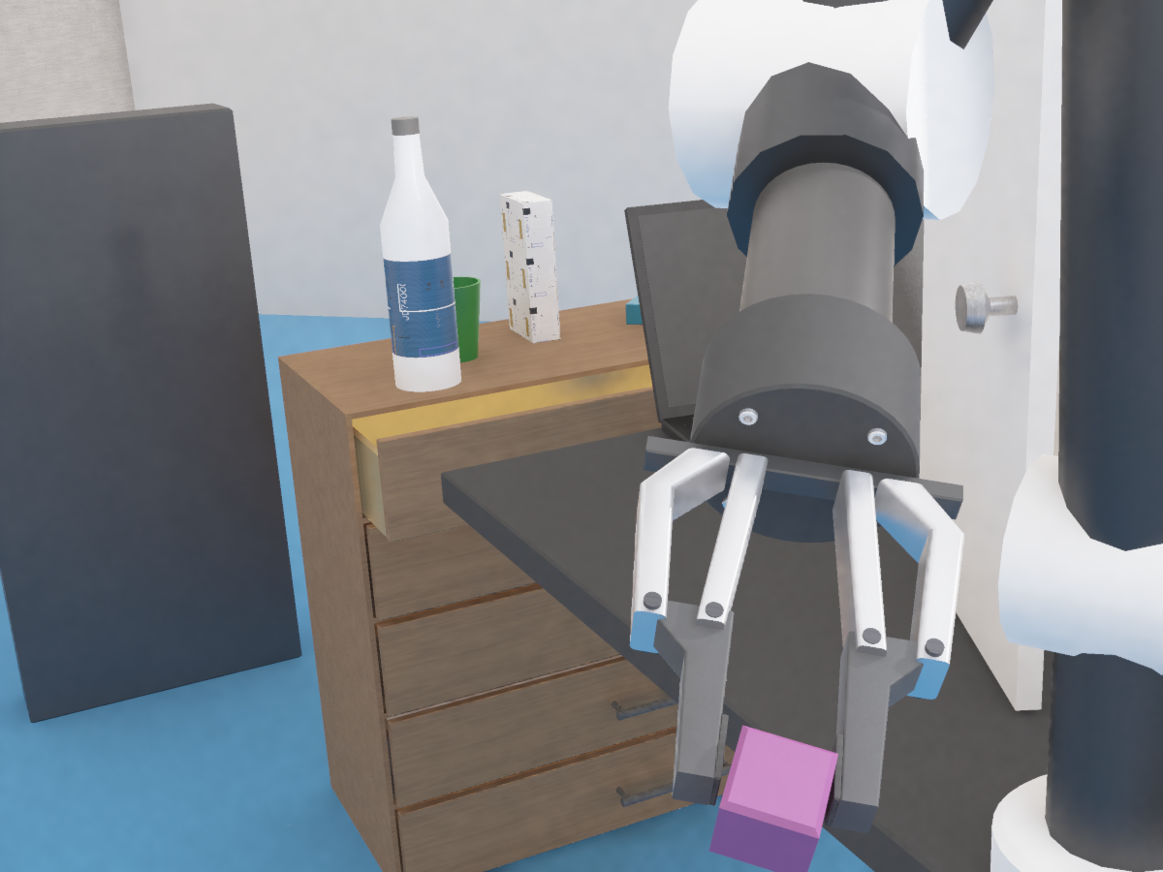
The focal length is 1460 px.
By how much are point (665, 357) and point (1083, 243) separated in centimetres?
78.7

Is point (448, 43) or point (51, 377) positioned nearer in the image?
point (51, 377)

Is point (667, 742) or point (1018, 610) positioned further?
point (667, 742)

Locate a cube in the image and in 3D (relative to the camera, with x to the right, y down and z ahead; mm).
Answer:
[773, 802], at (41, 79, 315)

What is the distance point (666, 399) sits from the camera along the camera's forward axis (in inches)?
51.42

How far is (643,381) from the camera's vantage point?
1.985 meters

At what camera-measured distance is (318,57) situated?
4.511m

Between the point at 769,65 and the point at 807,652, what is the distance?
0.474 meters

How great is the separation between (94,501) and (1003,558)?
1853mm

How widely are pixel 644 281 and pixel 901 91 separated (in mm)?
843

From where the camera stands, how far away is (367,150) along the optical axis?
4554 mm

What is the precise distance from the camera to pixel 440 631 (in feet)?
5.569

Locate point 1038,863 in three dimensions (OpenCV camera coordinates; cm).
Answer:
(19.2, 18.0, 61.6)

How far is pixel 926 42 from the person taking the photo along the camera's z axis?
474 mm

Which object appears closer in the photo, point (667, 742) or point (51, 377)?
point (667, 742)

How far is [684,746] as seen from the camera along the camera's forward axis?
0.329 meters

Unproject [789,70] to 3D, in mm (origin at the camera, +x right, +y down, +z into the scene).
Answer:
(70, -122, 490)

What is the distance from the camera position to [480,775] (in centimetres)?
177.3
